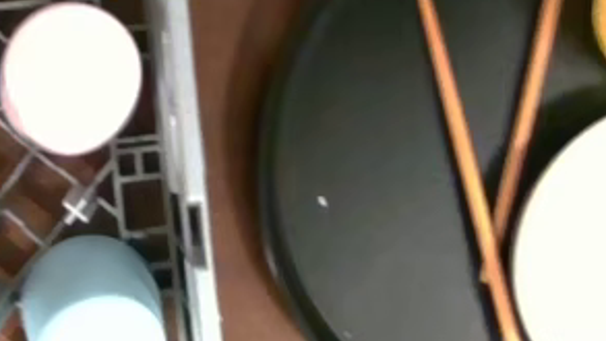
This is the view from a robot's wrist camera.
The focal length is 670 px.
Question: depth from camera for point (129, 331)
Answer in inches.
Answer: ~11.3 in.

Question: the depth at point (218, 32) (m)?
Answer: ~0.385 m.

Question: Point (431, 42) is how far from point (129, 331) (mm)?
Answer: ~241 mm.

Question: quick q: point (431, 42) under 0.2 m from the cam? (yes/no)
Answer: No.

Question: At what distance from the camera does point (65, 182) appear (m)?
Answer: ~0.364 m.

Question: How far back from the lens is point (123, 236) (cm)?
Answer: ~36.5 cm.

